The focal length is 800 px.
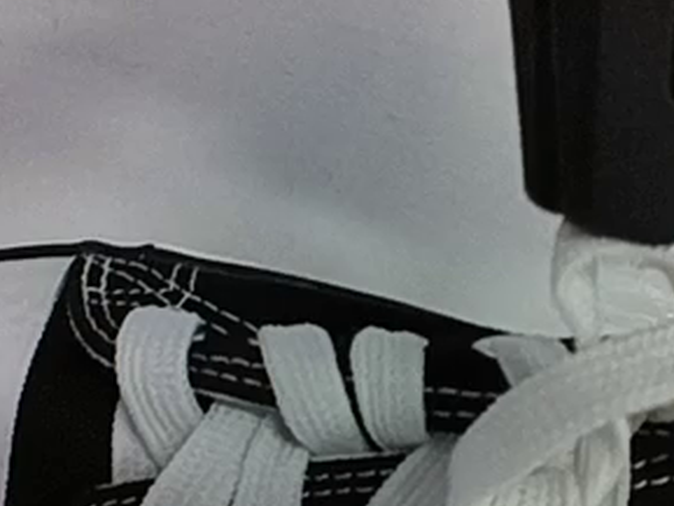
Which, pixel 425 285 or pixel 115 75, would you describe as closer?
pixel 425 285

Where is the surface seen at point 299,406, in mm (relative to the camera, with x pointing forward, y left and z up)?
(101, 5, -20)

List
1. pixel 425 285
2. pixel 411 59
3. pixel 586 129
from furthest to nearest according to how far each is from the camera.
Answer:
1. pixel 411 59
2. pixel 425 285
3. pixel 586 129

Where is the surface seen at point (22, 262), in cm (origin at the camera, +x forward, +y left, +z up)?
(13.0, 5.4, -0.1)

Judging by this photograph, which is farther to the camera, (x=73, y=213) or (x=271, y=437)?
(x=73, y=213)

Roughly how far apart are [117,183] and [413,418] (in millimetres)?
106

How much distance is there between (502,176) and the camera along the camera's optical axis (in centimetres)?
17.4

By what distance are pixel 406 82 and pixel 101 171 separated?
74mm

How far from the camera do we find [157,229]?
0.172m

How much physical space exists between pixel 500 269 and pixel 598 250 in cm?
8.5

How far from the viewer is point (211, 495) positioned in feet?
0.335

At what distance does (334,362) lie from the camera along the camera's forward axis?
104 millimetres

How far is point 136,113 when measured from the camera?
18.5cm

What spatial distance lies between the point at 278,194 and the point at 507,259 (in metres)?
0.052

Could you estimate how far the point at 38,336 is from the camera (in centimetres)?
11.7

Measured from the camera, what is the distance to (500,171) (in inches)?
6.87

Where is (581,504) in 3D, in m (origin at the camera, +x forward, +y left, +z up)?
(0.079, -0.026, -0.027)

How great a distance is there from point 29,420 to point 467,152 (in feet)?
0.363

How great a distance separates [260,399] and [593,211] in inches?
2.03

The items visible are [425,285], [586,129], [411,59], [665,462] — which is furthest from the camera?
[411,59]

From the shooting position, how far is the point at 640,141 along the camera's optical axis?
7.2 centimetres

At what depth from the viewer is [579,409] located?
0.076 meters

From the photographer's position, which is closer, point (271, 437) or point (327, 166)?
point (271, 437)
